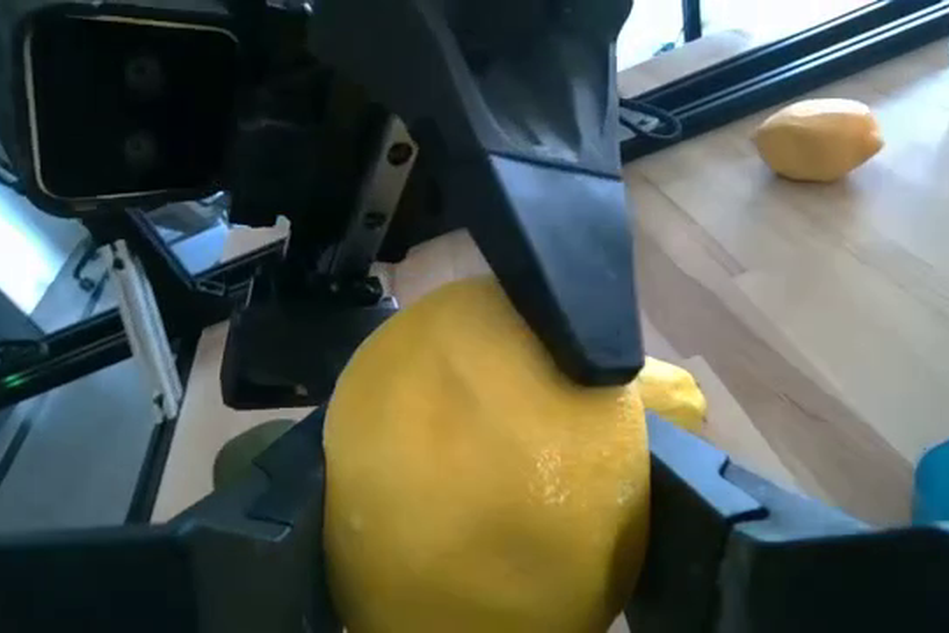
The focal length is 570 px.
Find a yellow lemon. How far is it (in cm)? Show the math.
Pixel: (487, 459)
Edge pixels: (325, 455), (647, 455)
Size in the image = 647 - 325 = 322 px
Actual size ≈ 4.2 cm
Depth = focal length · actual size / size in the image = 570 · 4.2 / 322 = 7.4 cm
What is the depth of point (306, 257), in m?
0.155
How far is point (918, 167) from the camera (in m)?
0.364
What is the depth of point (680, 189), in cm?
43.3
